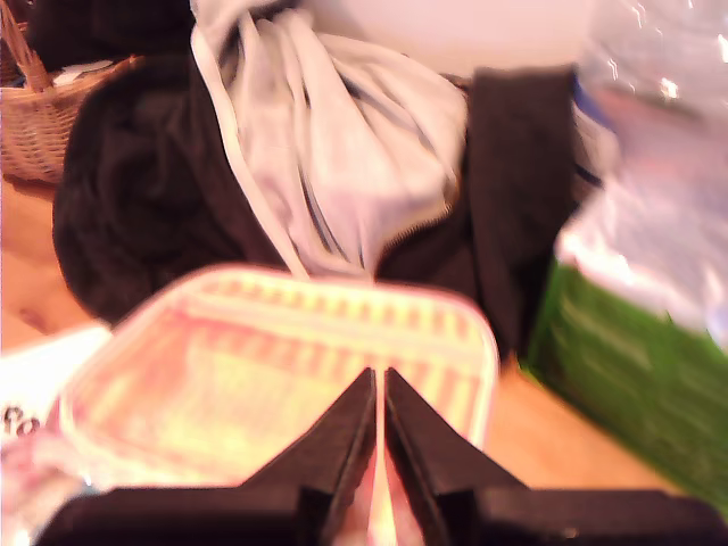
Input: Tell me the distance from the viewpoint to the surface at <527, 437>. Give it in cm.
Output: Roughly 38.1 centimetres from the viewpoint.
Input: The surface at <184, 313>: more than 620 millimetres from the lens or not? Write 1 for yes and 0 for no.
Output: 0
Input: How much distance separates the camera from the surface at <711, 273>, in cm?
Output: Approximately 28.4 centimetres.
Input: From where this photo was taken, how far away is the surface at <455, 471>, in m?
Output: 0.082 metres, roughly.
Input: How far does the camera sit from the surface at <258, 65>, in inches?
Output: Estimated at 17.3 inches.
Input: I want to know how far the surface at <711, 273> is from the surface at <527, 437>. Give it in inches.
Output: The distance is about 6.7 inches.
